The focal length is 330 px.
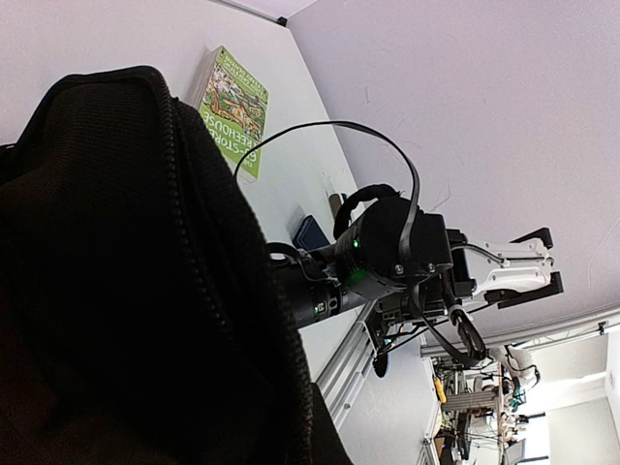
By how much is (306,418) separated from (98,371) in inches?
3.03

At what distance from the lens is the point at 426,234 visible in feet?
0.628

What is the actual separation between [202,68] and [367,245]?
0.426 m

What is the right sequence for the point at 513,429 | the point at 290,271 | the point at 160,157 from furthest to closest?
the point at 513,429
the point at 290,271
the point at 160,157

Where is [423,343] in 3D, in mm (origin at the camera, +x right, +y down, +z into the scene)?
(376, 360, 928)

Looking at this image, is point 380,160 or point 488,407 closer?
point 380,160

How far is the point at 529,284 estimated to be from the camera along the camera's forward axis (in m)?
0.321

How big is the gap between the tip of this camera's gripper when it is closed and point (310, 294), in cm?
13.5

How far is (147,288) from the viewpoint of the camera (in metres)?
0.086

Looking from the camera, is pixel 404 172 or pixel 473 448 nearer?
pixel 404 172

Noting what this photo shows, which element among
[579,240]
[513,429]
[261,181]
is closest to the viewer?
[261,181]

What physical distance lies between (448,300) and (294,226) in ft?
1.133

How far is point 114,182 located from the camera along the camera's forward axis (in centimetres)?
8.3

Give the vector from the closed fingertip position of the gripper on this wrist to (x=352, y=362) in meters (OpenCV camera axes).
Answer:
(0.094, 0.202, 0.481)

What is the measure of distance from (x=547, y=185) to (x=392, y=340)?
0.531 metres

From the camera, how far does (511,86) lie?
0.614m

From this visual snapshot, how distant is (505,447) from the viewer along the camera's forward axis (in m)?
1.921

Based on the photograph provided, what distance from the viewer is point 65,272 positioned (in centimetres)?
8.8

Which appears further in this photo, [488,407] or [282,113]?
[488,407]

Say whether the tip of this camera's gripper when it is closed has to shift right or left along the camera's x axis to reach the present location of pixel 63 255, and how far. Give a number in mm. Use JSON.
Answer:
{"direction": "left", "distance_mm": 77}

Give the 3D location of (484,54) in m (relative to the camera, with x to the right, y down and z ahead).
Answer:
(0.429, -0.402, 0.619)

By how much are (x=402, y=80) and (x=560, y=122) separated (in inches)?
15.91

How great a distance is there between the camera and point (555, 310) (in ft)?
2.295

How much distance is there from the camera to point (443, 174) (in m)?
0.760

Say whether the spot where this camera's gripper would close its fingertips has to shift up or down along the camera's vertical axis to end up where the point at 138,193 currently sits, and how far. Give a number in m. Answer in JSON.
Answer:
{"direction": "up", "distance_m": 0.061}

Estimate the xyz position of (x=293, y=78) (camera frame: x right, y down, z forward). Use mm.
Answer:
(-20, -341, 713)

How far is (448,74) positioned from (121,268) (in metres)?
0.807
